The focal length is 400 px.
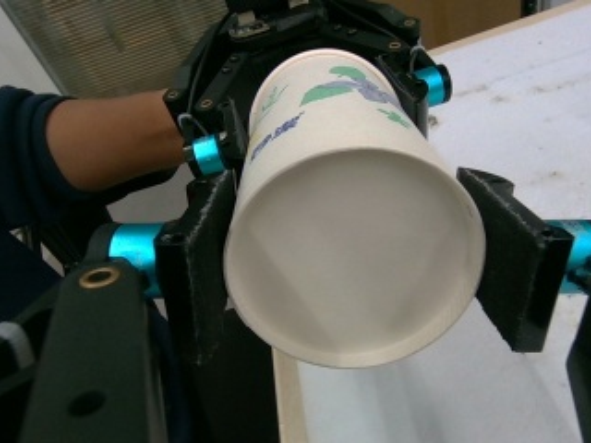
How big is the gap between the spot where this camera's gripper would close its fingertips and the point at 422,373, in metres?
0.124

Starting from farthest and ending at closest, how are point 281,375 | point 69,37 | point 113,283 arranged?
1. point 69,37
2. point 281,375
3. point 113,283

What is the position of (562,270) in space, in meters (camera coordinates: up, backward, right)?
(-0.009, -0.070, 0.048)

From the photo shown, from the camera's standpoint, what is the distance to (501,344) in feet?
0.650

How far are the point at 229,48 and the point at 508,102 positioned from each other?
0.985ft

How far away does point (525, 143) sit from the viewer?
0.321 metres

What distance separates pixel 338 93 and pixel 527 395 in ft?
0.543

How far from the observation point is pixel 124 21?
54.18 inches

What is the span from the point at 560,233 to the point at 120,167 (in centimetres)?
37.3

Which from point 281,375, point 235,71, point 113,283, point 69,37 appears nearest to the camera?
point 113,283

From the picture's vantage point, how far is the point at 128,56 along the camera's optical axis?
144.7cm

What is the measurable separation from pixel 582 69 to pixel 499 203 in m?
0.418

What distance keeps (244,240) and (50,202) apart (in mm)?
373

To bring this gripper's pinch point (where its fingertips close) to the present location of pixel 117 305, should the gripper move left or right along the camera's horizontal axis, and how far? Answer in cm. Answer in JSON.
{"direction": "left", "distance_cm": 4.1}

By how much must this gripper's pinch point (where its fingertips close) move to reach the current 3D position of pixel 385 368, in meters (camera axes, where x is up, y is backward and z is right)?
(-0.071, -0.097, 0.033)

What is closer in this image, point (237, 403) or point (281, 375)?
point (281, 375)

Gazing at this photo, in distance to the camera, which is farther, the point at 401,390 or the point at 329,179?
the point at 401,390

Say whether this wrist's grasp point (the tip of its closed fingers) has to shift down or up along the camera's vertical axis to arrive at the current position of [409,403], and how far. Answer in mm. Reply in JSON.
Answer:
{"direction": "down", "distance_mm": 82}

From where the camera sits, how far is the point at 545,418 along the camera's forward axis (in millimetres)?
167

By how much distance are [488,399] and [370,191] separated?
0.512ft

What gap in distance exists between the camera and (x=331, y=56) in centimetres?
14.4

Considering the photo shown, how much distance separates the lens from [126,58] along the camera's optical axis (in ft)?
4.756

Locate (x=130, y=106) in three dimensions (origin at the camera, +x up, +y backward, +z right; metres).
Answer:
(0.100, -0.354, -0.143)

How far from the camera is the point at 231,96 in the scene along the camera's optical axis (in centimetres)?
17.1

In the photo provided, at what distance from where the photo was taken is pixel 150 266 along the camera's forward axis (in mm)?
79

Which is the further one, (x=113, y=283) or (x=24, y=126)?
(x=24, y=126)

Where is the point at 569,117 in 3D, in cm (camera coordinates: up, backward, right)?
(8.9, -33.1, 23.5)
